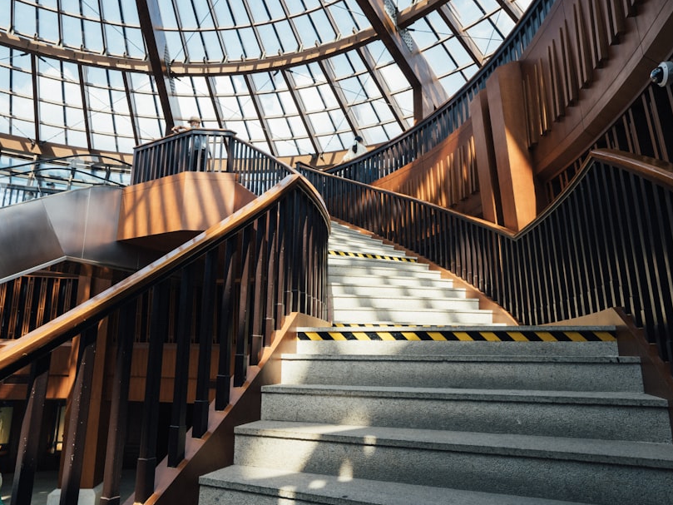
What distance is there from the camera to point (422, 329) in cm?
274

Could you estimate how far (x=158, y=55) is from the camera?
556 inches

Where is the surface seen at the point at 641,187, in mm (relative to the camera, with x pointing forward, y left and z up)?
(2096, -1335, 284)

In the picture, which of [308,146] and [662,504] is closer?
[662,504]

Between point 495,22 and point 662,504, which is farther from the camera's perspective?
point 495,22

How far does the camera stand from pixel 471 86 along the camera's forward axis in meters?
7.23

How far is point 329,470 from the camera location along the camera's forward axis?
6.04ft

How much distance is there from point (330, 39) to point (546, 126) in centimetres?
1102

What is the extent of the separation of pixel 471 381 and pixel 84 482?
356 inches

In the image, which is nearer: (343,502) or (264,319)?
(343,502)

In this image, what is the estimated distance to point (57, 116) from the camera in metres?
17.4

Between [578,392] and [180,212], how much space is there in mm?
5768

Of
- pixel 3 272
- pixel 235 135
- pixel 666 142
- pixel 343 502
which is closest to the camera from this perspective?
pixel 343 502

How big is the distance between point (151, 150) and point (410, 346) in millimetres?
6629

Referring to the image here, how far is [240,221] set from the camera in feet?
7.12

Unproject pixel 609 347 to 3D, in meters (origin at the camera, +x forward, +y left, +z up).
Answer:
(2.37, -1.36, -0.47)

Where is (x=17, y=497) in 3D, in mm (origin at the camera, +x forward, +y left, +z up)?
(1181, 807, -619)

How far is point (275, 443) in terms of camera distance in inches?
76.6

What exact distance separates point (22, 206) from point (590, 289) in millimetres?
6383

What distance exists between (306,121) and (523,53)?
11964mm

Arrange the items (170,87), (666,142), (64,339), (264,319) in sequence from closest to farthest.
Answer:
(64,339)
(264,319)
(666,142)
(170,87)

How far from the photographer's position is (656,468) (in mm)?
1476

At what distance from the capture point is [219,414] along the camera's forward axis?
197 cm
